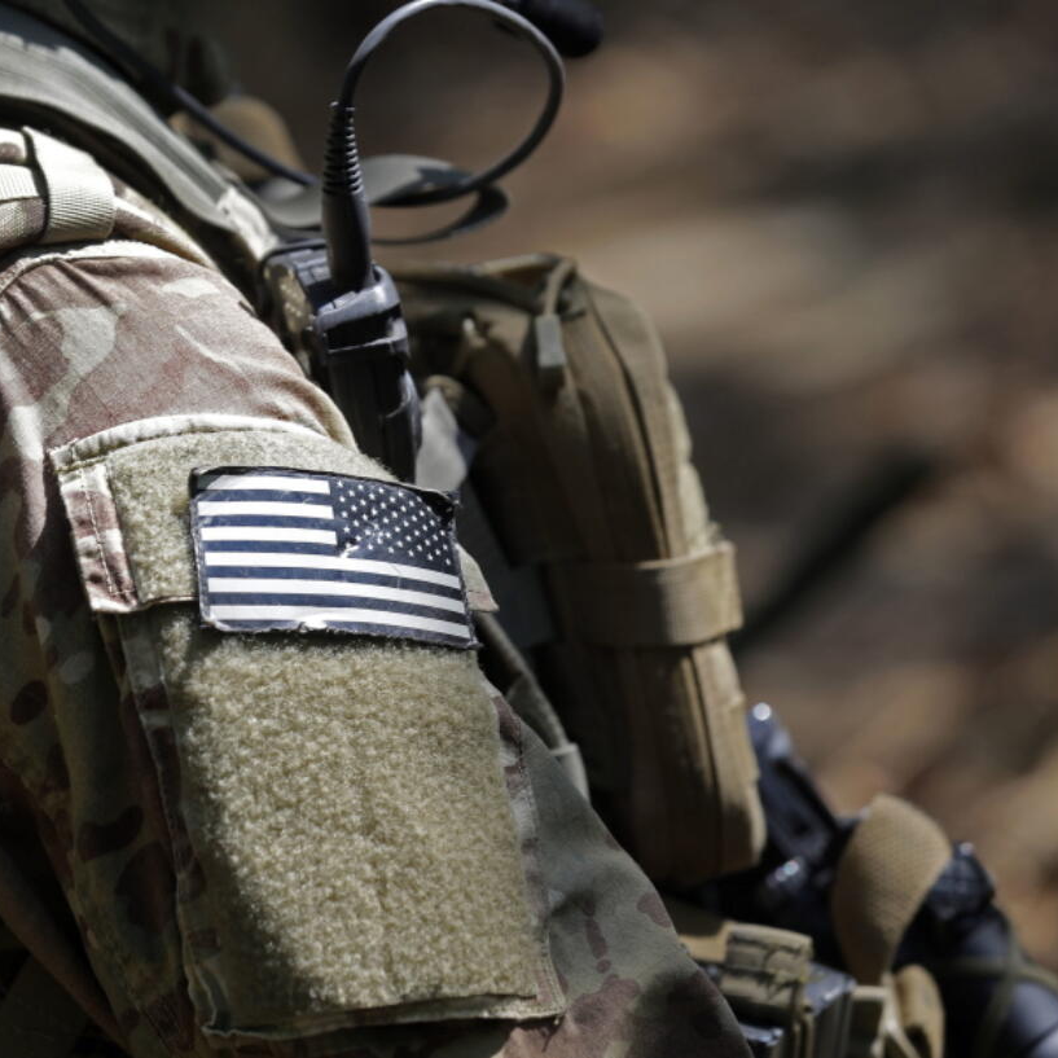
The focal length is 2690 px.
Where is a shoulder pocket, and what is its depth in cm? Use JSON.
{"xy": [308, 775], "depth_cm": 72.6}
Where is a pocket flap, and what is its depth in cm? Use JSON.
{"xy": [154, 497], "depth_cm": 74.5}
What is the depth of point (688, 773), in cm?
98.9
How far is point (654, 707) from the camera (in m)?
0.990
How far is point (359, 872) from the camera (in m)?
0.726
